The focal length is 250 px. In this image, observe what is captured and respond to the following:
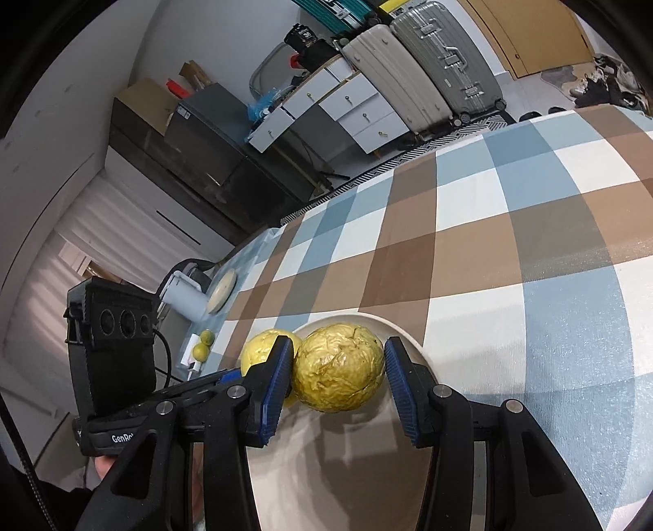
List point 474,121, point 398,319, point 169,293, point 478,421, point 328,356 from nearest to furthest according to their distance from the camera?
point 478,421, point 328,356, point 398,319, point 169,293, point 474,121

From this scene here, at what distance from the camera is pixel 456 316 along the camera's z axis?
0.476 feet

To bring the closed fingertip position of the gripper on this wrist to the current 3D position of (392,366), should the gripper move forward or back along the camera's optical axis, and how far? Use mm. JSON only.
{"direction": "back", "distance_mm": 30}

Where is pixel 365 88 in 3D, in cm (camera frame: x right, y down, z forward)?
(15.8, -112.8, 112.3)

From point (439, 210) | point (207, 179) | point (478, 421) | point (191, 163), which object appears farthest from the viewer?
point (207, 179)

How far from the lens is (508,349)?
0.11 metres

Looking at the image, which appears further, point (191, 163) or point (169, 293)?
point (191, 163)

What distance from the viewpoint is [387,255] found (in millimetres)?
226

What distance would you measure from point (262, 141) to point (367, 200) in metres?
1.64

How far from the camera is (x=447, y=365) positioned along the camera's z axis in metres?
0.13

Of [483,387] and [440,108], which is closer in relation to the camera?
[483,387]

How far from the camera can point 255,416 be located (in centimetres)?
6.6

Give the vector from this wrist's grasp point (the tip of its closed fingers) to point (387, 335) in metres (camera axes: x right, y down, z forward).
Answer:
(0.028, -0.005, 0.017)

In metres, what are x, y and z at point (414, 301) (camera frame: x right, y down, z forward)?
(0.055, 0.014, 0.177)

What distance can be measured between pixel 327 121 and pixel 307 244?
6.203 ft

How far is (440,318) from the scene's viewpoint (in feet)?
0.50

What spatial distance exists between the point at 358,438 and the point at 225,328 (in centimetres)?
36.1

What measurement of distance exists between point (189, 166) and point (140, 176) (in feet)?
3.18

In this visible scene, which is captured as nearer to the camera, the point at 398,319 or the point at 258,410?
the point at 258,410

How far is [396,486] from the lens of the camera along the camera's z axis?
0.328 ft

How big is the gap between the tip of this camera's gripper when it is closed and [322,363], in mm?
29

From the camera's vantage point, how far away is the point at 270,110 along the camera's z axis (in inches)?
56.58

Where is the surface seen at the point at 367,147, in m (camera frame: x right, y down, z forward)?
(0.199, -0.903, 1.491)

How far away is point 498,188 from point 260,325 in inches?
12.58

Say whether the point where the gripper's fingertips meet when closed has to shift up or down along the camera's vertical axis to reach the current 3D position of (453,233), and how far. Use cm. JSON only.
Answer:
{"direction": "up", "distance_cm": 7.6}

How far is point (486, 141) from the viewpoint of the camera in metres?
0.21

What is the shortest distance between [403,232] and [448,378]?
0.14 metres
